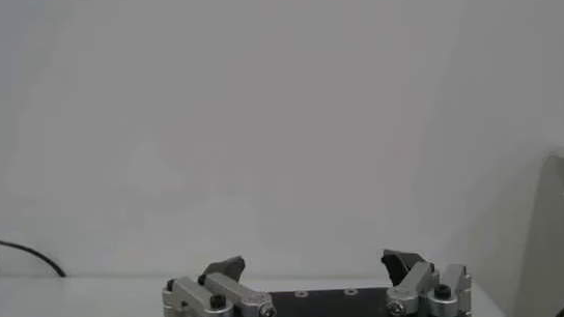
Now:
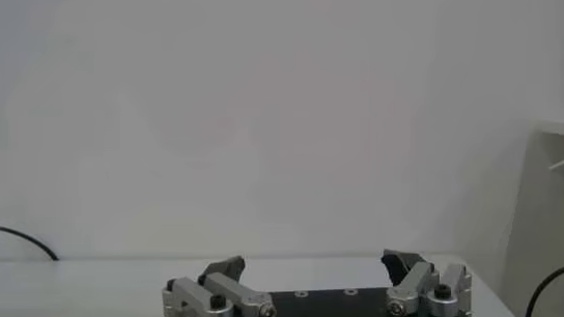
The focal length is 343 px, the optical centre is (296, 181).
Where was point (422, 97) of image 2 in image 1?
[433, 121]
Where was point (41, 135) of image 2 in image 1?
[55, 153]
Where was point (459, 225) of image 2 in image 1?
[471, 249]
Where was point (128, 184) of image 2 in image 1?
[137, 203]
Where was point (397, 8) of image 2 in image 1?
[409, 33]
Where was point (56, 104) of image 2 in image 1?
[70, 122]
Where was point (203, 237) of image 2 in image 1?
[211, 257]
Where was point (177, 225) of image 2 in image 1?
[186, 244]
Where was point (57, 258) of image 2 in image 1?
[65, 275]
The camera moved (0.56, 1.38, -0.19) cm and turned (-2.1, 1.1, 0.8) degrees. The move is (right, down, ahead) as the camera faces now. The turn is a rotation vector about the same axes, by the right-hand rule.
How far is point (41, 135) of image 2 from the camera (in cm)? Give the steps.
In image 1: (55, 153)
Lens distortion: small
Without the rotation = (55, 153) rotated by (2.1, -1.1, -0.8) degrees = (44, 143)
Disparity in y = 143 - 135 = 8 px, too small to triangulate
Depth ≈ 57.0 cm
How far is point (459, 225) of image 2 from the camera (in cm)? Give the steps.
In image 1: (471, 249)
Lens distortion: small
Without the rotation = (471, 249) rotated by (2.1, -1.1, -0.8) degrees = (463, 233)
Disparity in y = 233 - 225 = 8 px, too small to triangulate
Depth ≈ 55.9 cm
